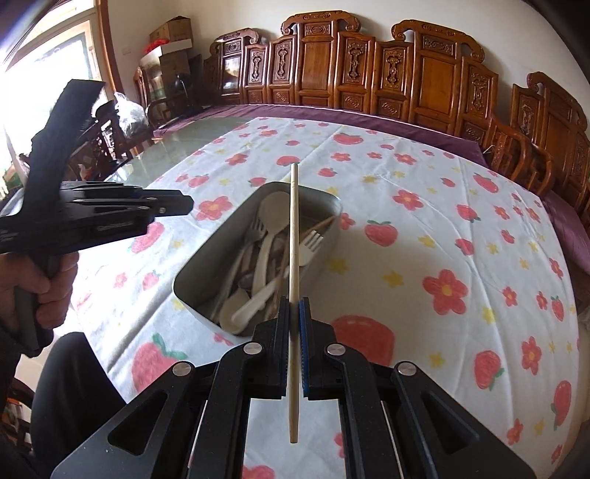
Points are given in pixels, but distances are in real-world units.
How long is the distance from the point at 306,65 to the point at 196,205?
4.103 feet

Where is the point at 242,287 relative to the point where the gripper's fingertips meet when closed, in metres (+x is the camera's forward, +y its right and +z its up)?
(0.123, -0.060, -0.008)

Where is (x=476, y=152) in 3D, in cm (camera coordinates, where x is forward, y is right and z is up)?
(71.6, 83.7, 44.0)

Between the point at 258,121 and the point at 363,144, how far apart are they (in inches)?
15.78

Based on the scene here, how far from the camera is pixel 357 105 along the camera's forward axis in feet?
3.470

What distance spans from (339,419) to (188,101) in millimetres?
2013

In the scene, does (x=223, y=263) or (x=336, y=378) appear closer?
(x=336, y=378)

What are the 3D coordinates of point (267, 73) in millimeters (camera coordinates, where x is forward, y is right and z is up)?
(1187, -175, 1175)

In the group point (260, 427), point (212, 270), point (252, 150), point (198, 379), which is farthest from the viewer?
point (252, 150)

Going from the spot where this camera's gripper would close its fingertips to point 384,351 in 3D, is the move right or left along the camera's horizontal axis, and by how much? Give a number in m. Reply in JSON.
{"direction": "right", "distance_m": 0.091}

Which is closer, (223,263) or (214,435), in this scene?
(214,435)

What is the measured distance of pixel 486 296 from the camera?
0.218 m

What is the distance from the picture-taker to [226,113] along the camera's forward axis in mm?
1242

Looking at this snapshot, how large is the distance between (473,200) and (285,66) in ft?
4.498

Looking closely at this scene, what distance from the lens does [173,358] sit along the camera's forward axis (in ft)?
0.682

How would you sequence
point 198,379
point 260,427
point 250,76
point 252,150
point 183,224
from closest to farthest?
1. point 198,379
2. point 260,427
3. point 183,224
4. point 252,150
5. point 250,76

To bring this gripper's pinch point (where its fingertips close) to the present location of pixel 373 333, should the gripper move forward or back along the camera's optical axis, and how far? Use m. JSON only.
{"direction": "forward", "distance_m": 0.086}

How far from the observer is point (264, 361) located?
0.075 metres

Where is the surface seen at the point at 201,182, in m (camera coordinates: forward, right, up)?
(0.441, -0.195, 0.141)

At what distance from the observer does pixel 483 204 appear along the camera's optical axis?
0.337 meters

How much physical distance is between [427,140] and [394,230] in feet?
2.551

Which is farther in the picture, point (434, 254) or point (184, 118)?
point (184, 118)

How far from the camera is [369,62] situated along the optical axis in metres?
0.867

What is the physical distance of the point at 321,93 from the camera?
3.655ft

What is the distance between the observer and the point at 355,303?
0.241 m

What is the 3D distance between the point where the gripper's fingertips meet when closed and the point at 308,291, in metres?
0.119

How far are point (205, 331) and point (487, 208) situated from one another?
529 mm
